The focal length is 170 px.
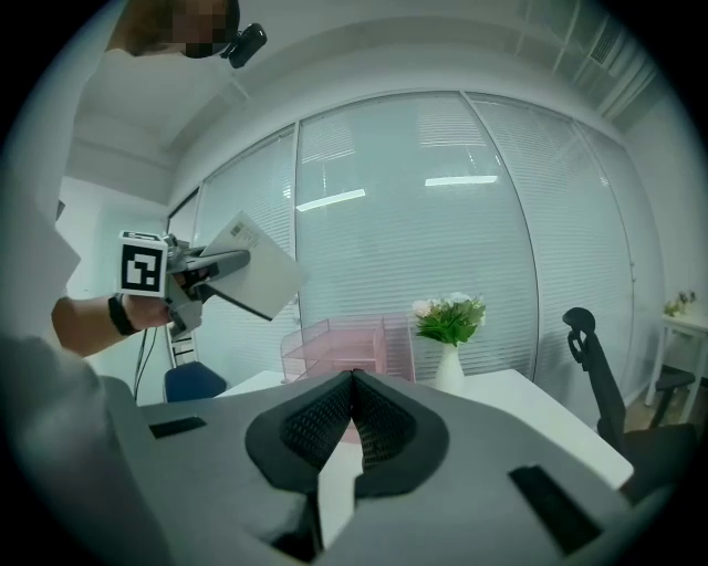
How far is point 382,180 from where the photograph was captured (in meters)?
0.681

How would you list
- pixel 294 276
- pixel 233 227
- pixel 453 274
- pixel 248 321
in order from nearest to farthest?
pixel 233 227 < pixel 294 276 < pixel 453 274 < pixel 248 321

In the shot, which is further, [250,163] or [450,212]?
[250,163]

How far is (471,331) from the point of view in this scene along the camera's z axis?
0.437 meters

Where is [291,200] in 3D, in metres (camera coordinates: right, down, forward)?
(-0.332, -0.433, 0.795)

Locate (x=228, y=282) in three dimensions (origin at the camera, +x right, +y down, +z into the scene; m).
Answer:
(-0.212, -0.001, 0.242)

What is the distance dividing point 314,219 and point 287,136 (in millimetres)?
740

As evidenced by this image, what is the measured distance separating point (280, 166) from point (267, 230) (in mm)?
424

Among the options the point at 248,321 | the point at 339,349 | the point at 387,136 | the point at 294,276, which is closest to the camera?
the point at 294,276

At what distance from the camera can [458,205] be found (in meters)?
0.595

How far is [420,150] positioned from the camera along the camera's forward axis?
2.101 feet

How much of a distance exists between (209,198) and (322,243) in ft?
4.071

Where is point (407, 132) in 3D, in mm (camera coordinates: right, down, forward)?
(270, -772, 660)

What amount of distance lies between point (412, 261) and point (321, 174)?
63.5 centimetres

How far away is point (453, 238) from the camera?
599 millimetres

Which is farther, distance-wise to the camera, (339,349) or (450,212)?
(450,212)

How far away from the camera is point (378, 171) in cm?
68.7

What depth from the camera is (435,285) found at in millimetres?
611

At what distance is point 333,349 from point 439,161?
0.877 metres

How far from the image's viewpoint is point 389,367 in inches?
24.74

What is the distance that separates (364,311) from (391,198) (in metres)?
0.496

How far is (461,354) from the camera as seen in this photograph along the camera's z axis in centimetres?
57.0

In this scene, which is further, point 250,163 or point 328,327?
point 250,163
